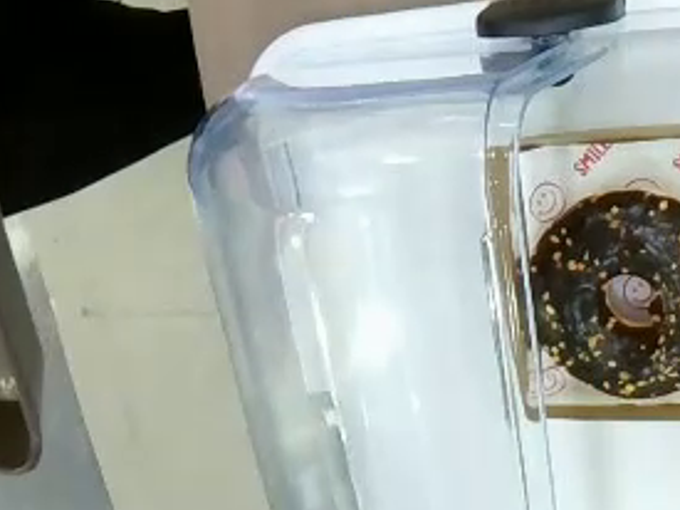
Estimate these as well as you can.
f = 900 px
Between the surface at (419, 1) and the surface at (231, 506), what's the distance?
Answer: 156 cm
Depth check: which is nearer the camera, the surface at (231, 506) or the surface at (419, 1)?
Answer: the surface at (419, 1)
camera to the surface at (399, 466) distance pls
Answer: 48 cm
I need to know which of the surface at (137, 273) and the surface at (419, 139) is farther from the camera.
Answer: the surface at (137, 273)
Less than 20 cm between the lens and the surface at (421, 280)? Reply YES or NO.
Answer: NO
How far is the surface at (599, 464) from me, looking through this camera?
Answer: 43 cm
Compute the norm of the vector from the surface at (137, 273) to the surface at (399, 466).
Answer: 129 cm
